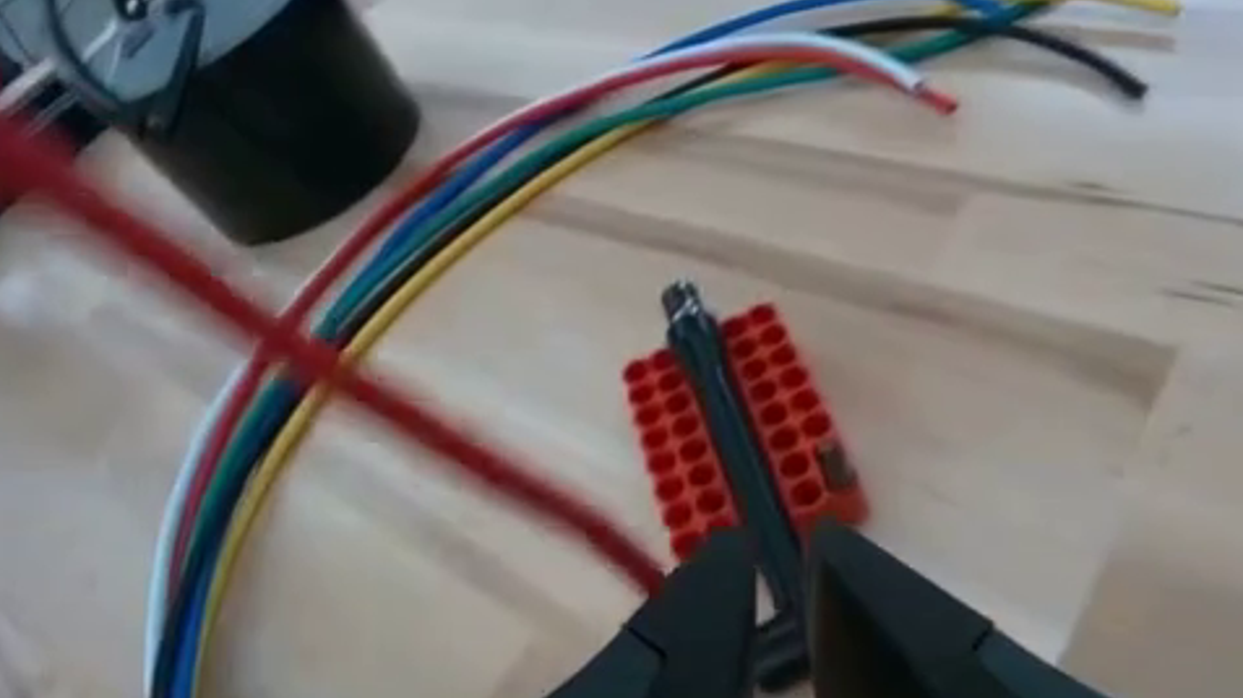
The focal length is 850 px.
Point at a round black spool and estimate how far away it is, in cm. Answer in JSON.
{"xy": [280, 134], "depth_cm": 32.1}
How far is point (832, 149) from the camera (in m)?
0.280
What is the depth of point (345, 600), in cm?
23.2
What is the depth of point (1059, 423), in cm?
19.8
